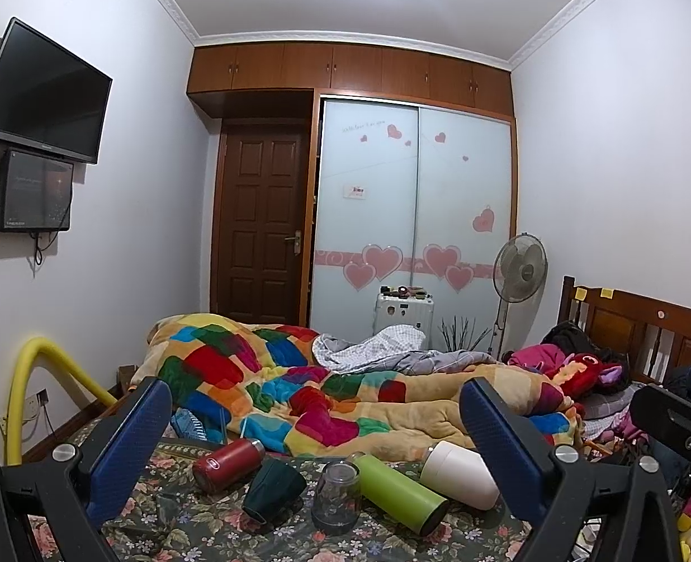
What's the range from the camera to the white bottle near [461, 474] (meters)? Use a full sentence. The white bottle near [461, 474] is at a depth of 0.436 m.
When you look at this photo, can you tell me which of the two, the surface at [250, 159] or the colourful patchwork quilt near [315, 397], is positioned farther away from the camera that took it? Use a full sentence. Comparing how far the surface at [250, 159] and the colourful patchwork quilt near [315, 397] are from the camera, the farther is the surface at [250, 159].
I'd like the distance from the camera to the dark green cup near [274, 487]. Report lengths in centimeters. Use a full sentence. The dark green cup near [274, 487] appears at a camera distance of 40.7 cm.
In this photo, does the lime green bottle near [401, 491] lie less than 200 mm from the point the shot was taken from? no
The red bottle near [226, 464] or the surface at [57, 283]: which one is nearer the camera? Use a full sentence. Of the red bottle near [226, 464] and the surface at [57, 283], nearest the camera position is the red bottle near [226, 464].
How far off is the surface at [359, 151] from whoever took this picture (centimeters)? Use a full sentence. From the viewpoint of this photo, the surface at [359, 151] is 229.7 cm away.
